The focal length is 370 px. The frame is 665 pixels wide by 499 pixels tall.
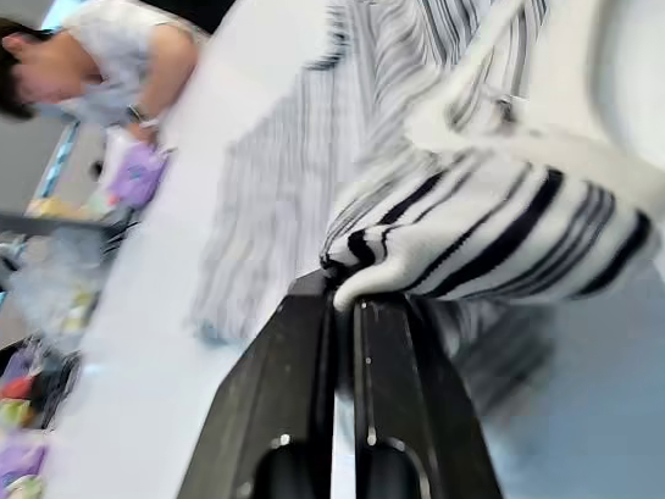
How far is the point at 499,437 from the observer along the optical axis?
12.8 cm

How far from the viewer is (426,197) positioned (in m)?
0.080

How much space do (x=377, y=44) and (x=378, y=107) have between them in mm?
62

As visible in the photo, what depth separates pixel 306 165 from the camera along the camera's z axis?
299 millimetres

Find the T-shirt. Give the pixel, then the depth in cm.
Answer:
[500,234], 6.5 cm

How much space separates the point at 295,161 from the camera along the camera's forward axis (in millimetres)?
319

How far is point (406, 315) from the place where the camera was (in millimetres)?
67

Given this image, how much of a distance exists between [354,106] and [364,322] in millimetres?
237

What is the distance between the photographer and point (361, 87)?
0.270 meters

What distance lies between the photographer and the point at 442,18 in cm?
22.4

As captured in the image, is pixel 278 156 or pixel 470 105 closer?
pixel 470 105

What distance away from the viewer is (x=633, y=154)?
0.430 ft

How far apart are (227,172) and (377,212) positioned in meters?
0.397

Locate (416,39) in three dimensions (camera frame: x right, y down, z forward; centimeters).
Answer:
(5.4, -13.4, 23.7)

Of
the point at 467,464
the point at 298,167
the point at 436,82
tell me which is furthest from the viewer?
the point at 298,167

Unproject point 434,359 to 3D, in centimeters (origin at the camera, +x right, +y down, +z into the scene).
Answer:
(1.7, 1.9, 6.1)

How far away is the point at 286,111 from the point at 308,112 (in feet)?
0.182

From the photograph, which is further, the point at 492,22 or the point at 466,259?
the point at 492,22
